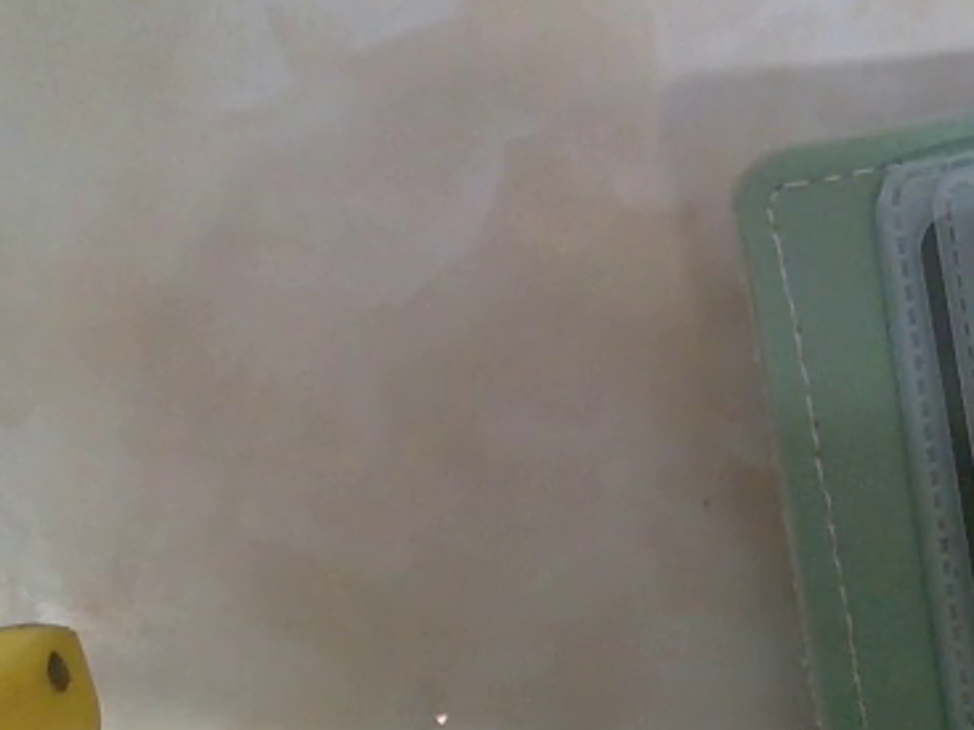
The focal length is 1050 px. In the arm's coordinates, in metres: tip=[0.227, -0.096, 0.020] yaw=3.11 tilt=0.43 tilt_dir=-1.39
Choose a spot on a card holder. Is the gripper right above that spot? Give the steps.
Card holder: at (829, 537)
Going straight down, the gripper lands at: (621, 638)
Gap right in the image: about 0.021 m
Gap up in the image: about 0.012 m
Image right, in the arm's axes = (cos(yaw), sin(yaw)) = (cos(3.11), sin(3.11)) = (-1.000, 0.032)
Image up, in the arm's axes = (-sin(yaw), cos(yaw)) = (-0.032, -1.000)
Move = gap right * image right + gap up * image up = 0.021 * (-1.000, 0.032) + 0.012 * (-0.032, -1.000) = (-0.021, -0.011) m
Target = tip + move = (0.227, -0.096) + (-0.021, -0.011) = (0.206, -0.107) m
Length of the move = sqrt((-0.021)^2 + (-0.011)^2) = 0.024 m
Lined up (within 0.02 m)? 0.024 >= 0.02, so no
